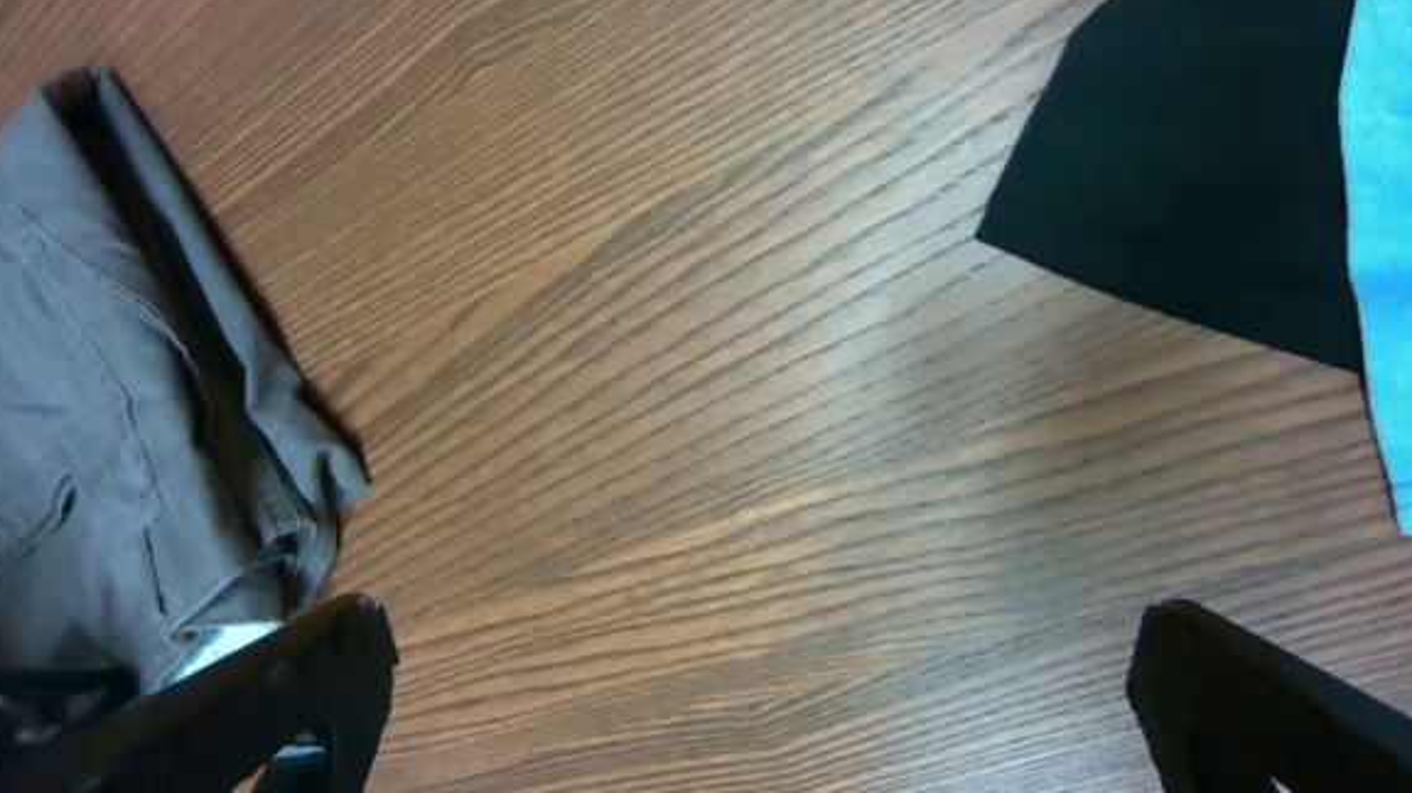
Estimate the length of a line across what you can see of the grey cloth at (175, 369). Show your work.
Actual span ≈ 25.6 cm
Edges: (175, 170), (175, 666)
Span in the image = 666 − 170 = 496 px
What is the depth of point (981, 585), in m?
0.28
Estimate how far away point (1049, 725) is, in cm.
27.9
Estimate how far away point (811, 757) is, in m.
0.31
